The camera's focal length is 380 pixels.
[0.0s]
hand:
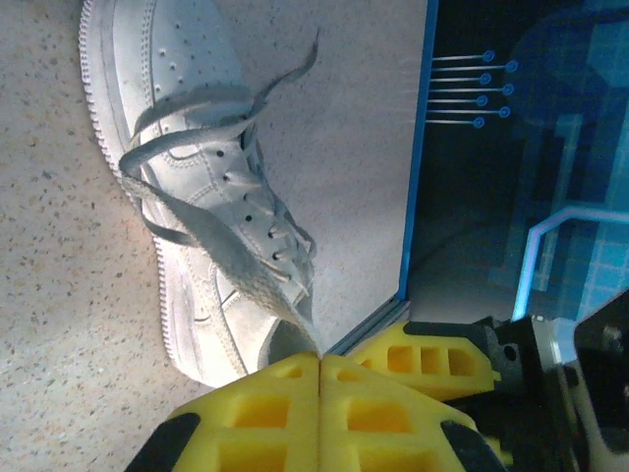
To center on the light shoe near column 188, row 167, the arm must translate left.
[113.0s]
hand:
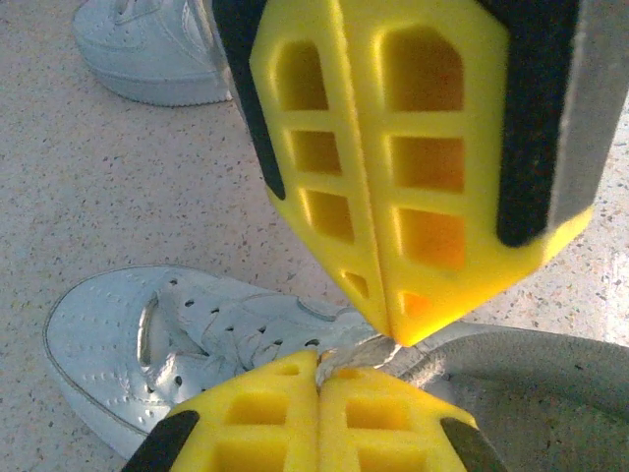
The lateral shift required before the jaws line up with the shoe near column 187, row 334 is 51 millimeters to the left.
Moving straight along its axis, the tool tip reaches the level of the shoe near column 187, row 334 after 45 millimeters.
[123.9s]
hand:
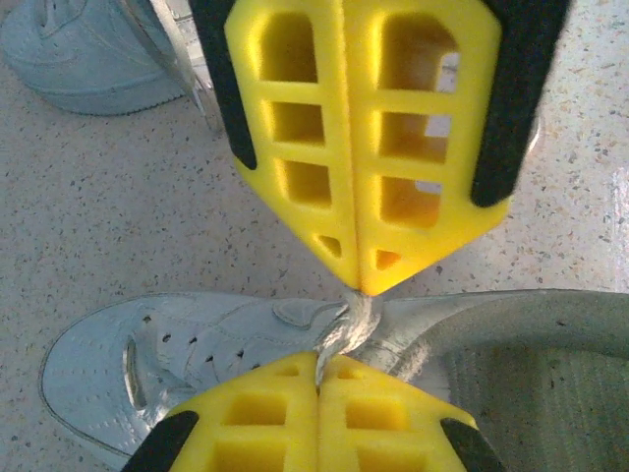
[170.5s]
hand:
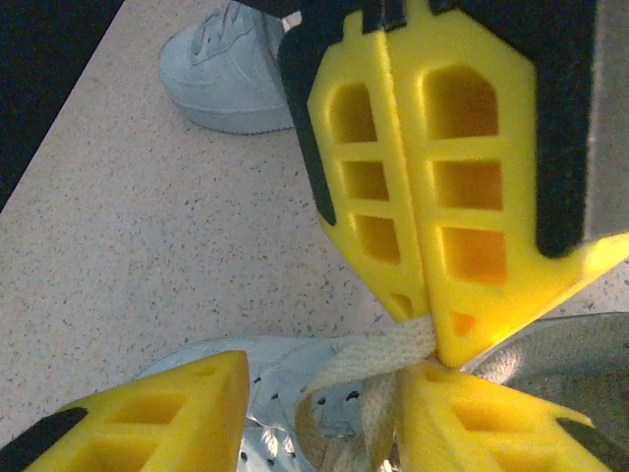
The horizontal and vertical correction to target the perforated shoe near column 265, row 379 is 21 millimeters to the left and 43 millimeters down.
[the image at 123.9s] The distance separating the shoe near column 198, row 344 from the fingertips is 65 millimeters.
